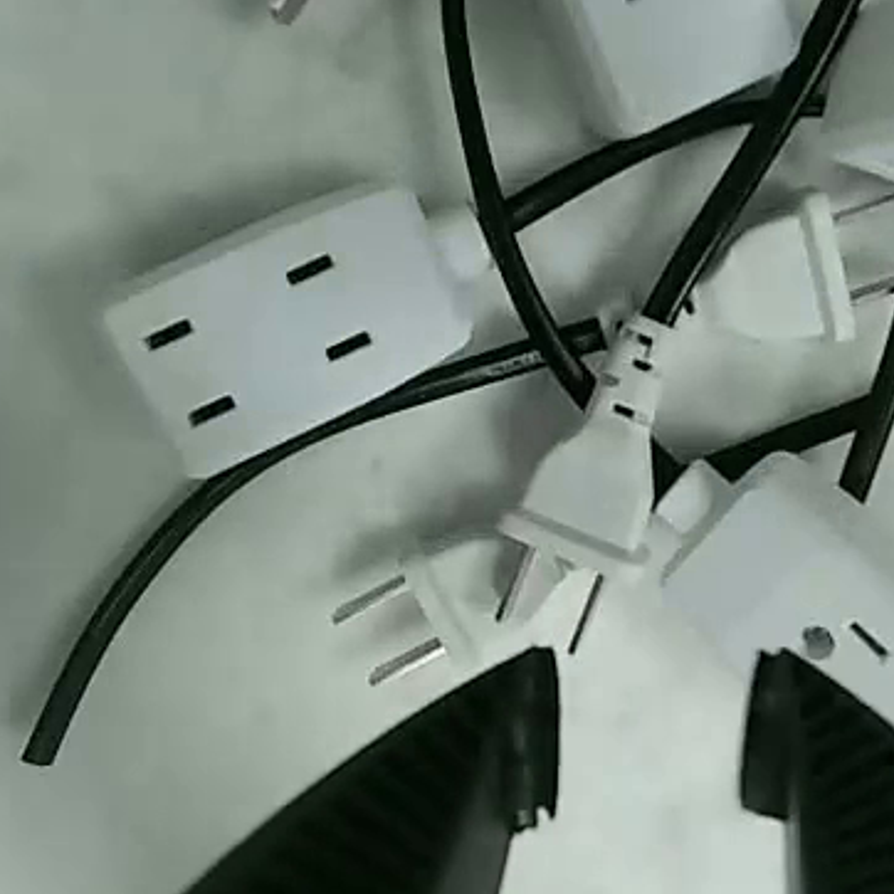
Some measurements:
The estimated length of the triple outlet is 1.9 in.
The width across the triple outlet works out to 1.2 in.
The white plug is at a depth of 6.9 in.
